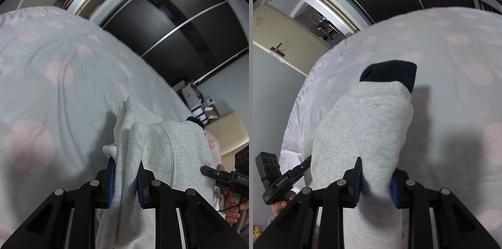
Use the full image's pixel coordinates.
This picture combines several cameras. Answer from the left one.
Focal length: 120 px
### How far does the pink-dotted bedsheet @ 48,92 lie from the point of view of this shot?
Options: 32.5 centimetres | 16.7 centimetres
16.7 centimetres

### What's the distance to the grey sweatshirt @ 174,151 from the camera position?
Options: 8.7 centimetres | 13.8 centimetres | 5.5 centimetres | 3.5 centimetres
13.8 centimetres

### Let me know the depth of the point at 134,147.
Options: 5.7 centimetres | 18.1 centimetres | 10.1 centimetres | 3.2 centimetres
10.1 centimetres

